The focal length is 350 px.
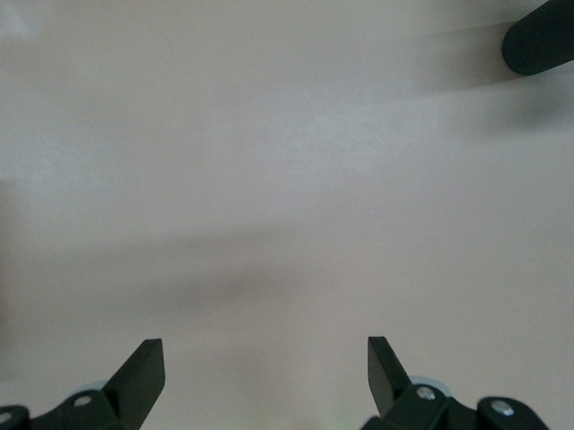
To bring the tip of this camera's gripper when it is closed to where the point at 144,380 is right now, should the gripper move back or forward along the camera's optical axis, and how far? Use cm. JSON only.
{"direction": "back", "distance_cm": 3.2}

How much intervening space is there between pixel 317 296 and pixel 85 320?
44.8 cm

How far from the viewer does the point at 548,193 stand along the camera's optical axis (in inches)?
24.70

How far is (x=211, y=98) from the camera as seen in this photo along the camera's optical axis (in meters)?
0.61

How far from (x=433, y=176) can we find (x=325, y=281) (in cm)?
27.5

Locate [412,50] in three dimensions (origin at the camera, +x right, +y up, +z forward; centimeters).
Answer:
(21.4, 28.9, 60.0)

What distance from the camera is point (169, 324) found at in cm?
66.1

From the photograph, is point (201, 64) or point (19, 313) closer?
point (201, 64)

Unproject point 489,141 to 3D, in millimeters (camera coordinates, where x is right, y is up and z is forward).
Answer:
(358, 134, 618)

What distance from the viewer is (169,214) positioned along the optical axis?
63.7 cm

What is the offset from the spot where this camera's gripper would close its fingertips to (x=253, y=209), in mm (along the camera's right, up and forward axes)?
(-55, 73, 471)

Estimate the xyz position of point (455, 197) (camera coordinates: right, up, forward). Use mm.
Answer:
(302, 34, 629)

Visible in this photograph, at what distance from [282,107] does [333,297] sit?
0.36 m

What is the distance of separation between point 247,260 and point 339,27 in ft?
1.46

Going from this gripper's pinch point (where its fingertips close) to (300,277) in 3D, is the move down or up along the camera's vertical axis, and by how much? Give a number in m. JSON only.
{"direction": "down", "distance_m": 0.054}

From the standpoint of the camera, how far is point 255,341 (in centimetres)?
66.4

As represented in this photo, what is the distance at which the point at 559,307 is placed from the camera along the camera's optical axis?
65.2 centimetres

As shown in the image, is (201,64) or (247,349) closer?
(201,64)

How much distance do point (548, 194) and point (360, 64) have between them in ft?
1.36

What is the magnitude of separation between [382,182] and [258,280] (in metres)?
0.29

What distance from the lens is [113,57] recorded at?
1.984 feet

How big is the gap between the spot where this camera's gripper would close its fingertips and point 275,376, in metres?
0.57

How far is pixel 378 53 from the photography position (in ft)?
1.97

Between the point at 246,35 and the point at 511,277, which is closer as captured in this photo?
the point at 246,35

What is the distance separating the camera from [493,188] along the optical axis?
627 mm
